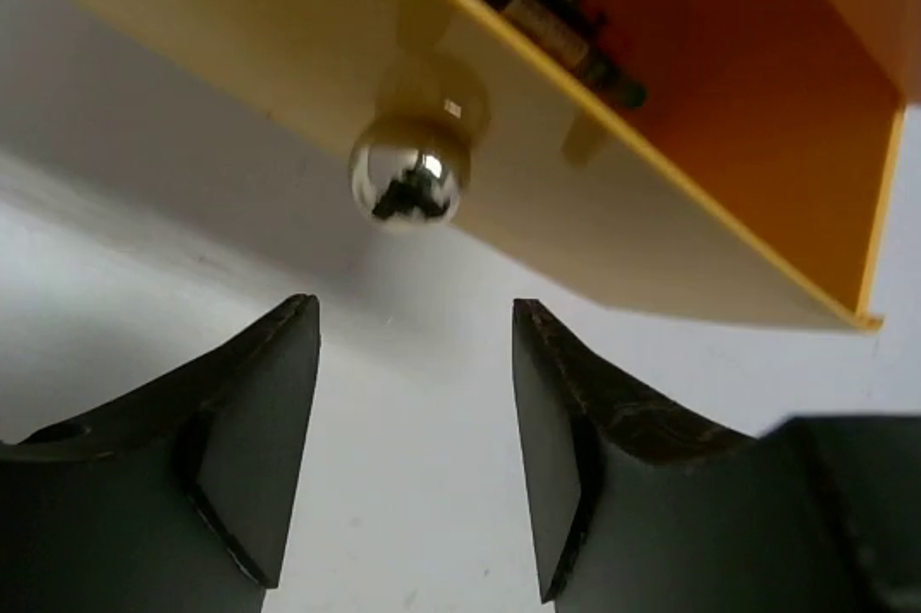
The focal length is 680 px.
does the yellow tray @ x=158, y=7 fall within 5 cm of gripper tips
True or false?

false

